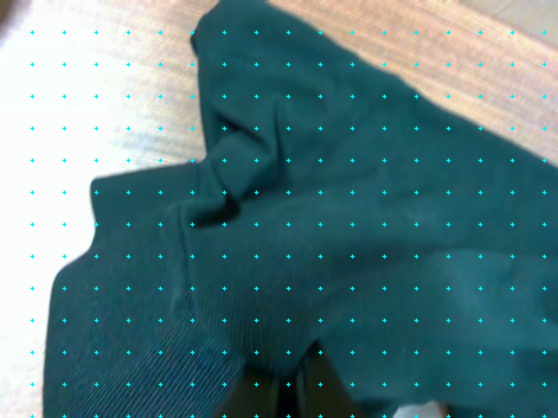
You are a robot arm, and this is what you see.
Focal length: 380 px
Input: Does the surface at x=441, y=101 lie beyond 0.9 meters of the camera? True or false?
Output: False
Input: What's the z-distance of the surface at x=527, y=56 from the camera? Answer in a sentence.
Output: The camera is 0.398 meters from the surface at x=527, y=56.
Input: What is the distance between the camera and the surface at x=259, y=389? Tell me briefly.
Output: Looks like 0.063 meters.
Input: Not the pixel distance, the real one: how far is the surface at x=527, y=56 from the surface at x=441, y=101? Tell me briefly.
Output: 0.134 meters or so.
